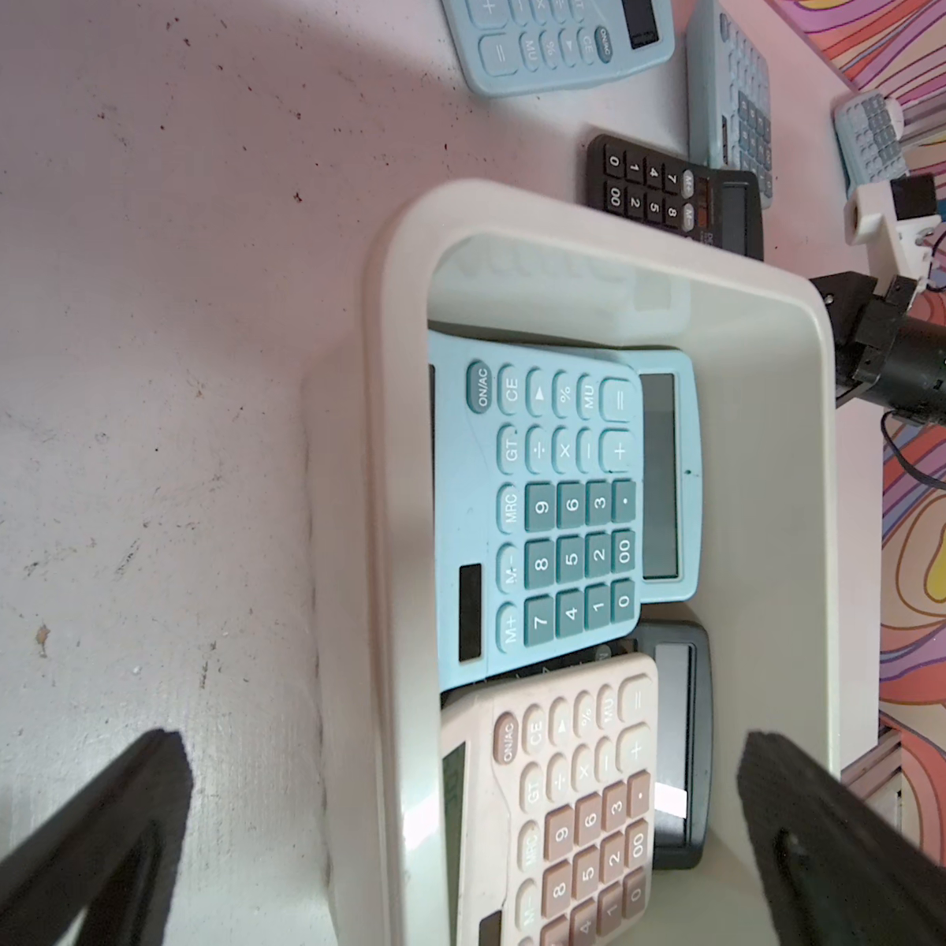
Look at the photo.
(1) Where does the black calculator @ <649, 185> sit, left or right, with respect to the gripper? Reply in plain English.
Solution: Relative to the end effector, the black calculator @ <649, 185> falls on the right.
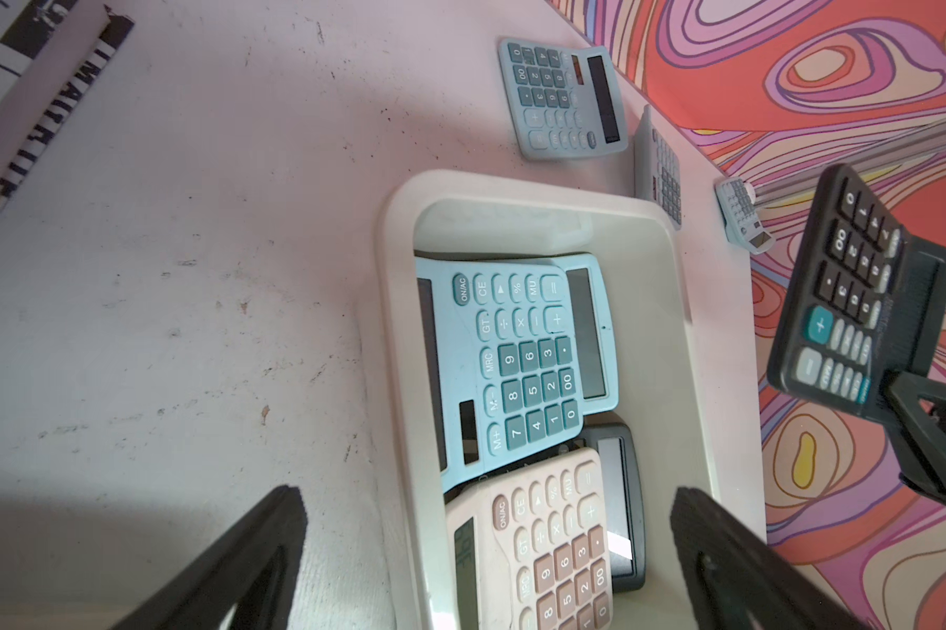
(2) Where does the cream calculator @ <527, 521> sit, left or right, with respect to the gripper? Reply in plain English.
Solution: Relative to the end effector, the cream calculator @ <527, 521> falls on the right.
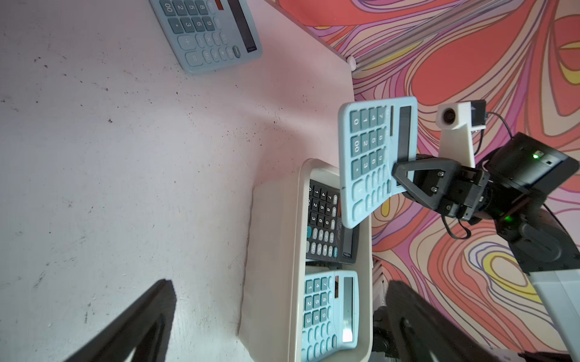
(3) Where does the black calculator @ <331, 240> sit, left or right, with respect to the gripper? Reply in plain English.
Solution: Relative to the end effector, the black calculator @ <331, 240> falls on the right.
